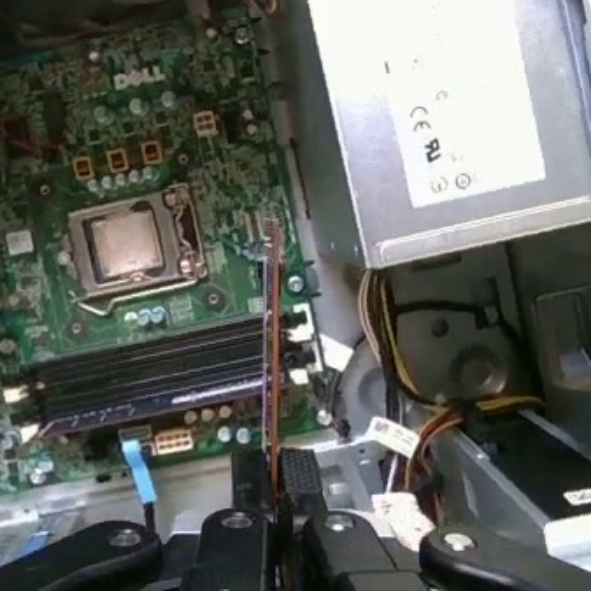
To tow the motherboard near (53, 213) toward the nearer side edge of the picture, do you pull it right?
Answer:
no
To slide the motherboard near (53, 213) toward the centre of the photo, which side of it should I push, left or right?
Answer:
left
